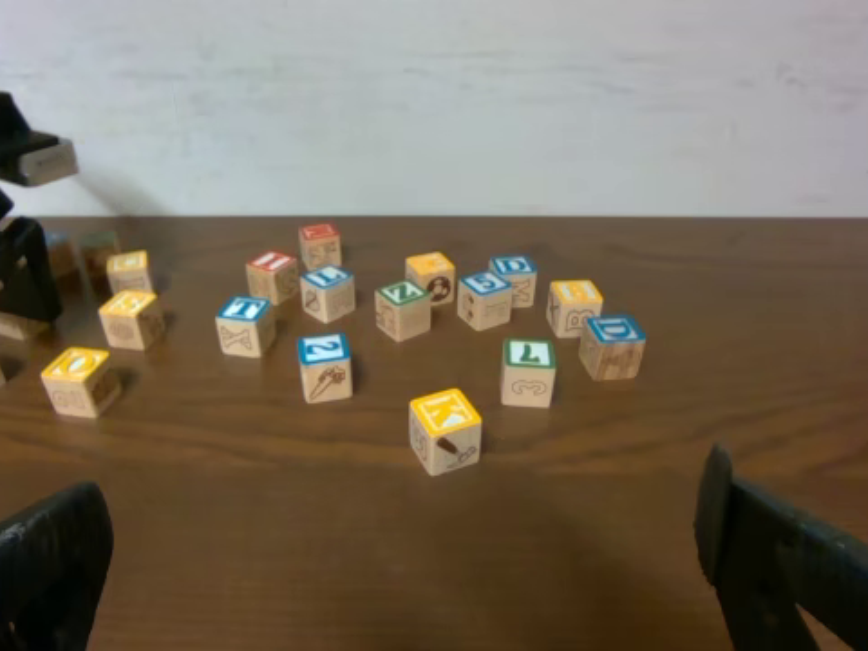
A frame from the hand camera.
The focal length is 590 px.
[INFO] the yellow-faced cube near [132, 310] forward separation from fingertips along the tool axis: 29.8 centimetres
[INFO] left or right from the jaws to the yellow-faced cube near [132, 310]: left
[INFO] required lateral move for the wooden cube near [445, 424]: right
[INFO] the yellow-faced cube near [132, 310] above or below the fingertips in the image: above
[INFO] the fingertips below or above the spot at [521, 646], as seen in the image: above
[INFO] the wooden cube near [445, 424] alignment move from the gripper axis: 2.3 centimetres right, 10.2 centimetres down
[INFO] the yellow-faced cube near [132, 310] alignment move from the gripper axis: 18.5 centimetres left, 8.8 centimetres down
